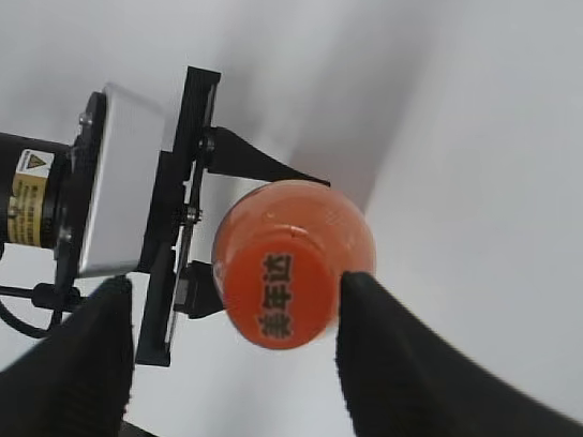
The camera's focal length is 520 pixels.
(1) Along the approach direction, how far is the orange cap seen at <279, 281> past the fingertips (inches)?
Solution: Approx. 0.5 in.
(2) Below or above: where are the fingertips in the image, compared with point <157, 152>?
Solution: The fingertips appear below point <157, 152> in the image.
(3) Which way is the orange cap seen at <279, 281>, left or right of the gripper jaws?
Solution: That's right.
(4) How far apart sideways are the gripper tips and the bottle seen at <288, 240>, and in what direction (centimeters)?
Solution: Looks like 1.4 cm to the right.
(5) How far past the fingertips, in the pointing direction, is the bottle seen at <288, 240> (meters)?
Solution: 0.019 m forward.
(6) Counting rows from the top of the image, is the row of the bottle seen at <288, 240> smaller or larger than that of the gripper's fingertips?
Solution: The row number is smaller for the bottle seen at <288, 240>.
